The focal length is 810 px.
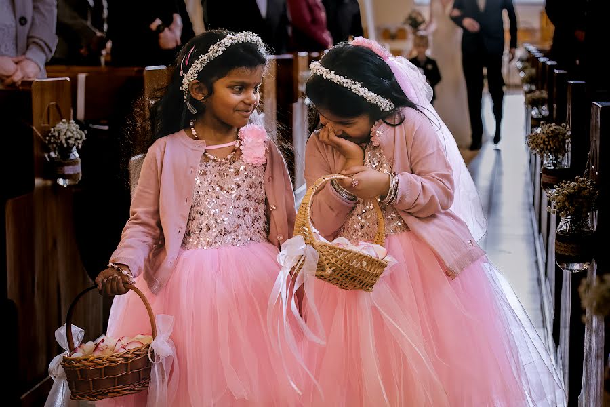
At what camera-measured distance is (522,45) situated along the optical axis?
17.7 meters

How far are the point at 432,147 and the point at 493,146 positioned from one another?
796 cm

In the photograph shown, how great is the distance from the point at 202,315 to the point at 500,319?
953 millimetres

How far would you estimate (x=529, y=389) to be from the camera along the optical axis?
2.60m

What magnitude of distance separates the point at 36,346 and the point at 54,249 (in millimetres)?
454

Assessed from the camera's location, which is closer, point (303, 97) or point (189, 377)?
point (189, 377)

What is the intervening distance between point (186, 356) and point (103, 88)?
8.06 ft

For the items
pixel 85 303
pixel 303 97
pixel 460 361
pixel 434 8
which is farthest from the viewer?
pixel 434 8

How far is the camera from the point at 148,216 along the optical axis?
2.64 meters

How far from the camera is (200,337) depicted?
2533mm

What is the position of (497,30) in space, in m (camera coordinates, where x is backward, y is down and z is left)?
(-9.71, -2.06, -2.30)

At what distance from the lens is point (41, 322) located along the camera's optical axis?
3.56 meters

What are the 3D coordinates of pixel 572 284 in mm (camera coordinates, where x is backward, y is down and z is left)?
(-3070, 306, -1010)

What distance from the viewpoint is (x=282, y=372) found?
2480 mm

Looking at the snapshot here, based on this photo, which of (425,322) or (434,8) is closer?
(425,322)

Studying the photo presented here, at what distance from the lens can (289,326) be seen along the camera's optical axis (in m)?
2.47

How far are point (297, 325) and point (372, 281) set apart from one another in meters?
0.38

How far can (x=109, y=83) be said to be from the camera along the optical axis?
14.9ft

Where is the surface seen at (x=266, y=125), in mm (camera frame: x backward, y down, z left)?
(-2941, -283, 139)

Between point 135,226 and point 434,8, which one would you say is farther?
point 434,8

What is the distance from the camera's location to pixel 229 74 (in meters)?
2.63

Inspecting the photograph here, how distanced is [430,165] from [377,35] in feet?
51.0

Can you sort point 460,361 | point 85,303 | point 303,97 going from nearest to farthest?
point 460,361
point 85,303
point 303,97
